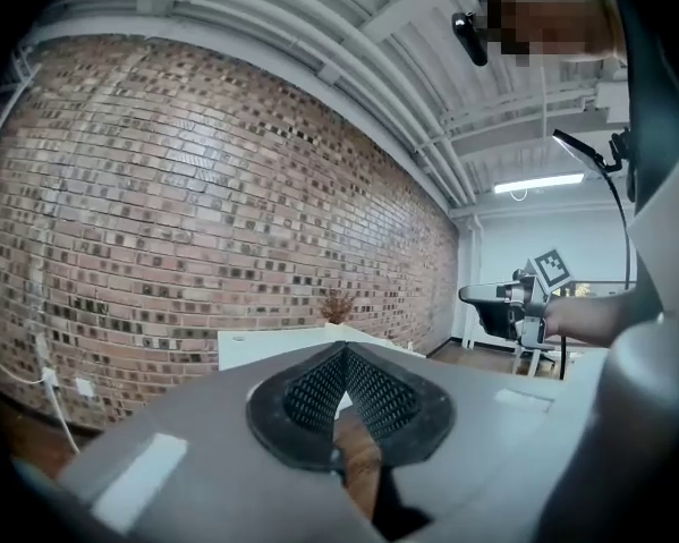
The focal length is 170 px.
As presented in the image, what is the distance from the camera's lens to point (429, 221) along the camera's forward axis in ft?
6.690

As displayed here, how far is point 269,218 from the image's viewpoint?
0.820 meters

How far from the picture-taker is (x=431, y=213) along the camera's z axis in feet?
6.887

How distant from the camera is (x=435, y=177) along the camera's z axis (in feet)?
7.302

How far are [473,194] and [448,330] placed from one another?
2400mm

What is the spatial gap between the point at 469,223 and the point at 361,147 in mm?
2475

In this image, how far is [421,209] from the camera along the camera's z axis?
6.189ft

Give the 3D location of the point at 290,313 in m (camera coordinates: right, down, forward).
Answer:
(-0.272, 0.236, 0.925)

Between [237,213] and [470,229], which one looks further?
[470,229]

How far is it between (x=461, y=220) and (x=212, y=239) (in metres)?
3.513

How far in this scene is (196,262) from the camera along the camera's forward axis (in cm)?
62.0

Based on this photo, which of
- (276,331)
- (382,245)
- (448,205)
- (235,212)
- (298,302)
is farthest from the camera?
(448,205)

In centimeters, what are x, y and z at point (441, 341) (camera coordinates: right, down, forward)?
(174.9, 122.7, 258.4)

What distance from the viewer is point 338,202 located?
109.9cm

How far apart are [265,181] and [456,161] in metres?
2.012

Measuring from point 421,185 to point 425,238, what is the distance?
68.6cm

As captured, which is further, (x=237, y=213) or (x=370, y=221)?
(x=370, y=221)

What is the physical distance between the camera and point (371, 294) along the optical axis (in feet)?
4.405

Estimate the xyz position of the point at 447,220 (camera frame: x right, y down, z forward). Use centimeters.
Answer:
(184.4, -86.2, 256.1)

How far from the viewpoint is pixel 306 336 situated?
86.8 centimetres

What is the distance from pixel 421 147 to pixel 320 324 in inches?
74.79

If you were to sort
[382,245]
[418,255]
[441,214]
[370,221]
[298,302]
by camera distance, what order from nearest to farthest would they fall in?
[298,302] < [370,221] < [382,245] < [418,255] < [441,214]

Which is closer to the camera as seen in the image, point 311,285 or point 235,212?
point 235,212
